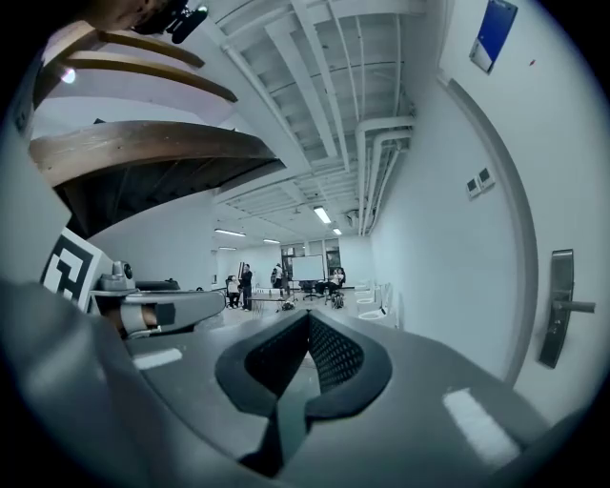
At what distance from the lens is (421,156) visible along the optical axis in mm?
889

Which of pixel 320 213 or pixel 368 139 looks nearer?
pixel 368 139

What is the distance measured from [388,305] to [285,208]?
8.604 feet

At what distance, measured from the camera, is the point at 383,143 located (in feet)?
3.76

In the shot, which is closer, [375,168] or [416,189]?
[416,189]

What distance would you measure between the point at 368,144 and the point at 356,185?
4.370ft

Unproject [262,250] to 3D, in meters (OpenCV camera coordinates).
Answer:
(-1.478, 0.294, 4.443)

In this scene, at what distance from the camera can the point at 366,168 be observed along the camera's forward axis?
4.958 ft

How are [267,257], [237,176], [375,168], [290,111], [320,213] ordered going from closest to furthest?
1. [290,111]
2. [375,168]
3. [237,176]
4. [320,213]
5. [267,257]

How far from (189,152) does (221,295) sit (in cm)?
75.0

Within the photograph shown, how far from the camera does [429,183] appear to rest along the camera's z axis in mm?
888

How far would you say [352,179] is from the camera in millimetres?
2283

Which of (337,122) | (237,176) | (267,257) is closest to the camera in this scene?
(337,122)

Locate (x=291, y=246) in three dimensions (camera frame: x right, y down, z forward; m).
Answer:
(-0.575, 0.175, 4.603)

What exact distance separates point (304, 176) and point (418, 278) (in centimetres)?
179.8

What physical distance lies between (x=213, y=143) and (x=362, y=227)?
3566mm

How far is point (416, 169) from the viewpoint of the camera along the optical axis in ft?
3.44

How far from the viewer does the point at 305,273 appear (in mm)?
4450

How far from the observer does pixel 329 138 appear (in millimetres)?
1122

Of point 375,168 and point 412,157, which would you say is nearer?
point 412,157

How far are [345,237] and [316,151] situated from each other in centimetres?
307.9

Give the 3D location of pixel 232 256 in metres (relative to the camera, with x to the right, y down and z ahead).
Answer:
(-2.474, 0.512, 4.286)

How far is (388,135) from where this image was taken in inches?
38.56
